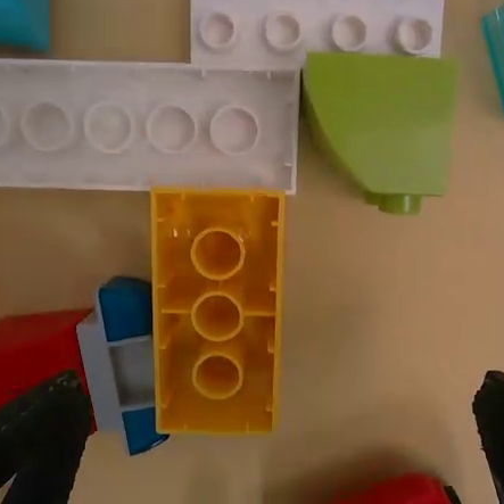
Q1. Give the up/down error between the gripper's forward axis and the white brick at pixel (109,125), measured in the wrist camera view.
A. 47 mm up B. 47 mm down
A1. A. 47 mm up

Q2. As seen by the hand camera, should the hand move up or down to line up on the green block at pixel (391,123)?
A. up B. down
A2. A. up

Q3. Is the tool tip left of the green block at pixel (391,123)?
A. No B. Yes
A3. B. Yes

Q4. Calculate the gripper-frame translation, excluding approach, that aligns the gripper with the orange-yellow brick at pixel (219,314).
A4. 16 mm left, then 2 mm up

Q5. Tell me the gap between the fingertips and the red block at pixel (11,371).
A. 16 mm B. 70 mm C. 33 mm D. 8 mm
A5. B. 70 mm

